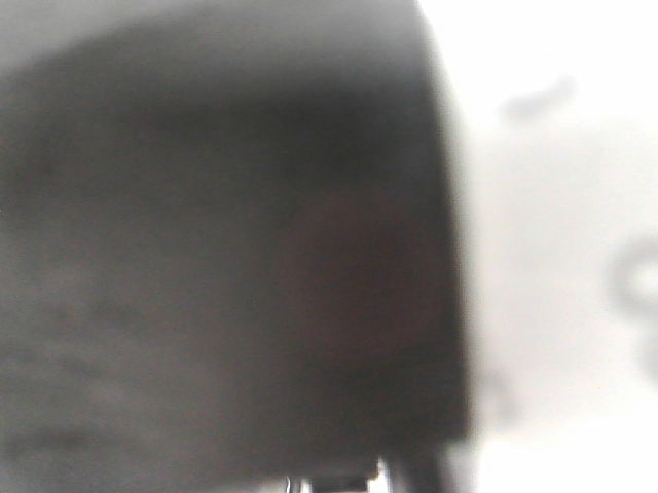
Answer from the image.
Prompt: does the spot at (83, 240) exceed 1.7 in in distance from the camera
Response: Yep

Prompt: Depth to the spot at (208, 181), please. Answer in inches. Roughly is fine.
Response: 3

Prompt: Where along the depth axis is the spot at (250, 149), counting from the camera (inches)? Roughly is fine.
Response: 3

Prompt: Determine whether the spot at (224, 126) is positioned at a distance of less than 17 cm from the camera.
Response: Yep

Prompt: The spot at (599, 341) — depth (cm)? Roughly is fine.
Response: 7

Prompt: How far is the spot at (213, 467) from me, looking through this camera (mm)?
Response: 61

